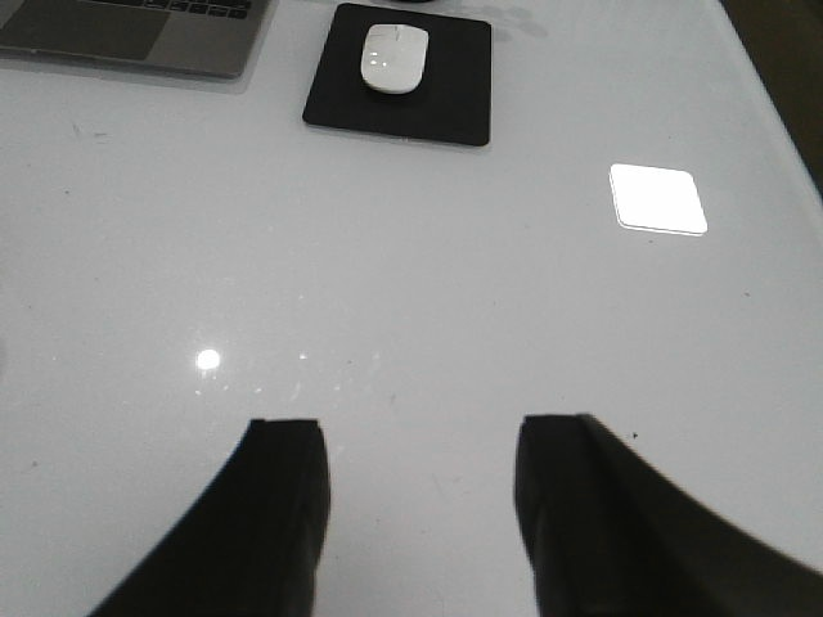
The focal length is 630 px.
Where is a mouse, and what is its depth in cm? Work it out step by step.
Position in the image: (392, 61)
Endpoints: (363, 54), (423, 63)
Size in the image = √((423 − 363)² + (63 − 54)²) = 61 px
Actual size ≈ 5.5 cm
Distance from the camera = focal length × actual size / size in the image = 630 × 5.5 / 61 = 56.8 cm
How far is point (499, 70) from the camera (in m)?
0.62
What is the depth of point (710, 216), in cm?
51.8
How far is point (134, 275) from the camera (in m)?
0.43
